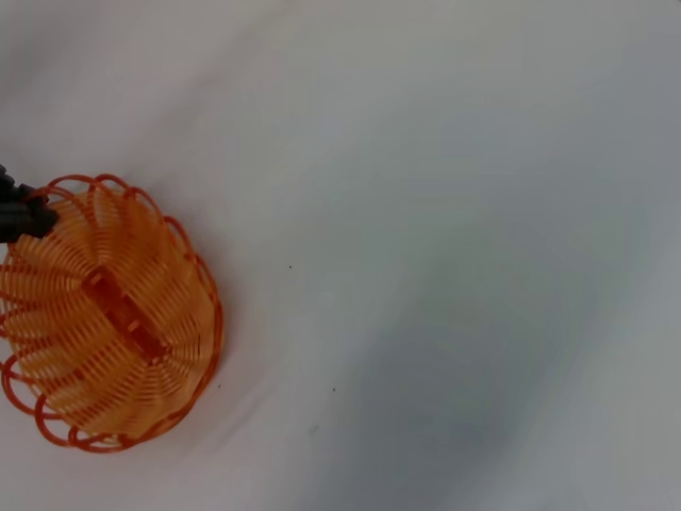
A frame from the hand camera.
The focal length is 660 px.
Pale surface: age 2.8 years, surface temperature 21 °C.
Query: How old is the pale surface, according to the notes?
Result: The pale surface is 2.8 years old.
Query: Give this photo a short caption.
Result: Woven orange basket on white surface
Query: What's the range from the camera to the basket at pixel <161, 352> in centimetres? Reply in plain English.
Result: 39.5 cm or so.
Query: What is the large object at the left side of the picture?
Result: A woven basket
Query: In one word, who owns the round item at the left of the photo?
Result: Can't tell; the photo doesn't show who owns it.
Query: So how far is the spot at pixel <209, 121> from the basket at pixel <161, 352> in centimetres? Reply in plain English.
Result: Just about 15.9 cm.
